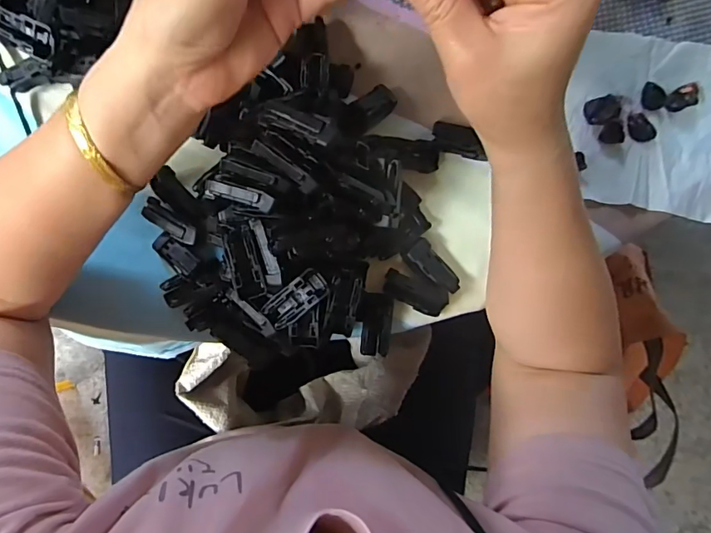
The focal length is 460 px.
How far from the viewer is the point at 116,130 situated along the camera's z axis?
213 mm

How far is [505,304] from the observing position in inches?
13.49

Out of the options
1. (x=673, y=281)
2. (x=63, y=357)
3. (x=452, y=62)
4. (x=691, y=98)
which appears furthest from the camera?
(x=673, y=281)

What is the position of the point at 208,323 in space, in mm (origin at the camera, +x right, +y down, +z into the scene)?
(-105, 41, 314)

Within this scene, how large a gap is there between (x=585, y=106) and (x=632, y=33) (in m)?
0.078

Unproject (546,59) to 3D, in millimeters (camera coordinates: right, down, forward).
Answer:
(77, -85, 213)

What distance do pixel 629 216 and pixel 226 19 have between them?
332 millimetres

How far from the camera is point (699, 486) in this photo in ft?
4.124

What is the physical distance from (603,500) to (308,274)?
0.695 ft

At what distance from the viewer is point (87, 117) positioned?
0.694 feet

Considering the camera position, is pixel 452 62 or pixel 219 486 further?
pixel 219 486

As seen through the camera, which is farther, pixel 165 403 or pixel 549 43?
pixel 165 403

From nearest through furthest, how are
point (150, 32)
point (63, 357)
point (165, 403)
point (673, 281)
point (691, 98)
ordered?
point (150, 32), point (691, 98), point (165, 403), point (63, 357), point (673, 281)

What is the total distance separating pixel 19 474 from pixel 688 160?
1.637 ft

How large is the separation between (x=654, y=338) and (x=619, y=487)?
0.466 metres

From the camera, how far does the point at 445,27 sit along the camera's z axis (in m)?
0.210

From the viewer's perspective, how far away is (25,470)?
195mm

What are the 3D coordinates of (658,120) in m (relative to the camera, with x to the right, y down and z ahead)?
(0.234, -0.114, 0.413)

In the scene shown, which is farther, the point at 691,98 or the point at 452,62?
the point at 691,98

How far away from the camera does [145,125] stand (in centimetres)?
21.8

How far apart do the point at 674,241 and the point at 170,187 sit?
1446 mm

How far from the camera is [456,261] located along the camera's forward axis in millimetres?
367

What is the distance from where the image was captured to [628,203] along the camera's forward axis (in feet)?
1.284
